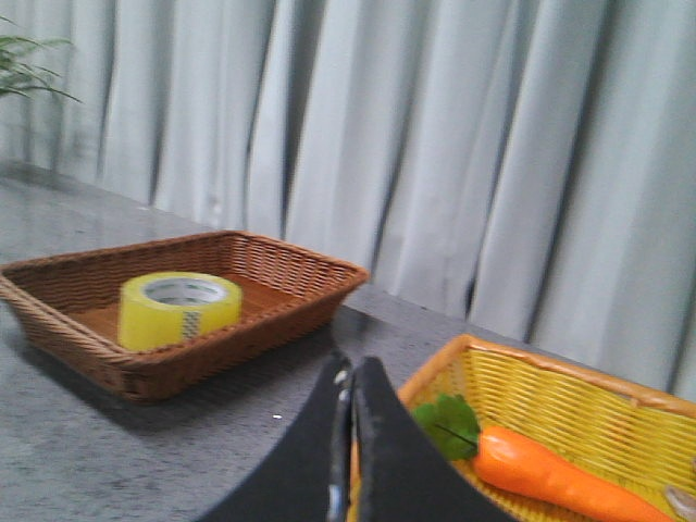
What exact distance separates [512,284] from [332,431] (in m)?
0.624

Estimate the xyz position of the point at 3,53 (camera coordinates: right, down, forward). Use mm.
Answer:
(-688, -386, 1058)

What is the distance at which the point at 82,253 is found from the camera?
568mm

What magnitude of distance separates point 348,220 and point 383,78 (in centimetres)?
20.8

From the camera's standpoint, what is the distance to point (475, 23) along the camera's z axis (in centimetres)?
63.4

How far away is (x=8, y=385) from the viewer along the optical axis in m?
0.435

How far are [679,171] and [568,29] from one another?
193mm

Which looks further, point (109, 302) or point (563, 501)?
point (109, 302)

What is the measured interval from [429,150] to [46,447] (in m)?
0.518

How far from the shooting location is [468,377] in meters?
0.478

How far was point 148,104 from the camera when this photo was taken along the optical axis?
3.375 ft

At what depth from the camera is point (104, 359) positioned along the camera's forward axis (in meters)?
0.380

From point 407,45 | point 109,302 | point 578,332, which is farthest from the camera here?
point 407,45

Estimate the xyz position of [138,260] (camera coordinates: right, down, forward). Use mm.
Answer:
(-247, 13, 618)

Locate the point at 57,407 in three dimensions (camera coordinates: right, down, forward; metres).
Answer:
(-0.229, 0.122, 0.417)

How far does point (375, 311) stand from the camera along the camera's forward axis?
0.703 meters

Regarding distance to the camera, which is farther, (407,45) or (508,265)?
(407,45)

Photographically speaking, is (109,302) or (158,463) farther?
(109,302)

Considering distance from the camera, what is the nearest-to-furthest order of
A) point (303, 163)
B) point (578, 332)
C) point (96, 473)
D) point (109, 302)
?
point (96, 473)
point (109, 302)
point (578, 332)
point (303, 163)

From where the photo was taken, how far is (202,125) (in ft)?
3.120

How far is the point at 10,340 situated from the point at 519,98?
598 millimetres

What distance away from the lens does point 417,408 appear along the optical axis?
380mm

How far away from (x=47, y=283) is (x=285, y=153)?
0.419m
